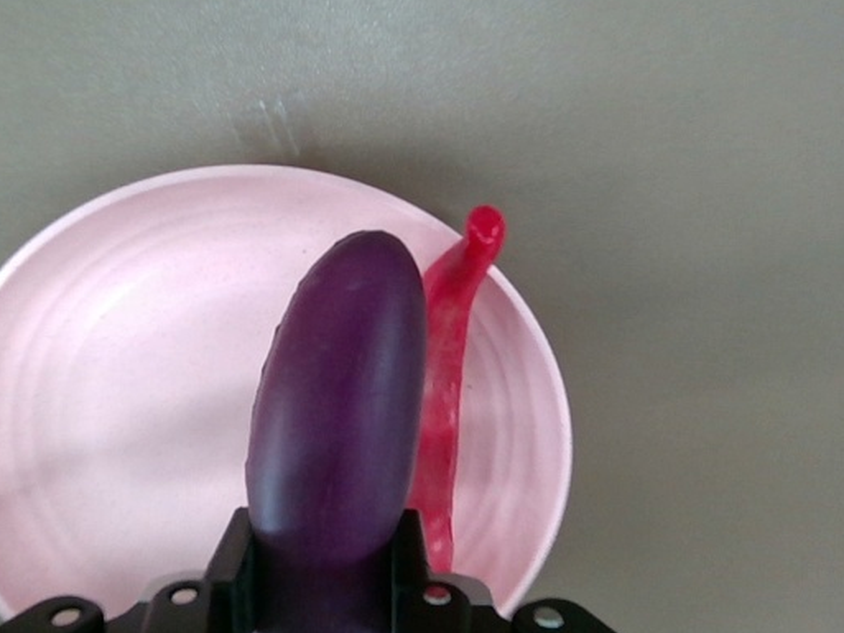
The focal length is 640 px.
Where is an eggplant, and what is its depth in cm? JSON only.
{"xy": [333, 449], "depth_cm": 13.5}
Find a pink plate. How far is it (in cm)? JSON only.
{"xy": [99, 378], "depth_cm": 21.1}
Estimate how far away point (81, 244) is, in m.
0.190
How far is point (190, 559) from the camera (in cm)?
23.6
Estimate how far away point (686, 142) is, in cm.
21.2
